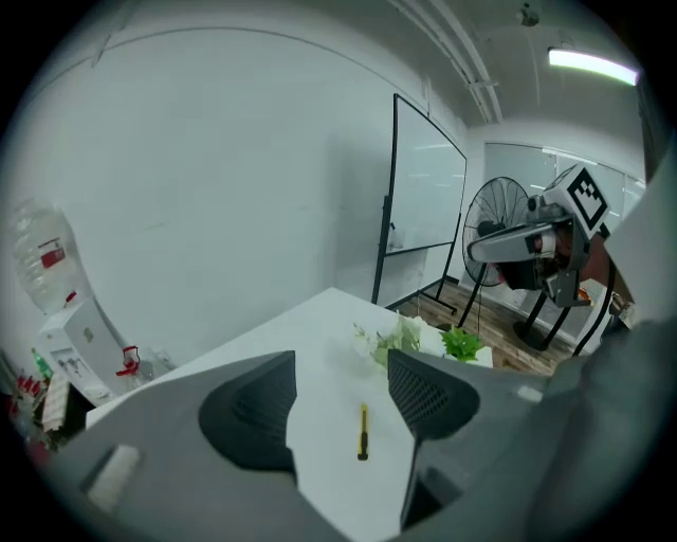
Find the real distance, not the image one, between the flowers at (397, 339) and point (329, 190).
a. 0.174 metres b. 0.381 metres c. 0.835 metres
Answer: c. 0.835 metres
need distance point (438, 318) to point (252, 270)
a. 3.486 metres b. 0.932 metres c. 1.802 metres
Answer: c. 1.802 metres
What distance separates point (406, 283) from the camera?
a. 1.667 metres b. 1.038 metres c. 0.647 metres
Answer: a. 1.667 metres
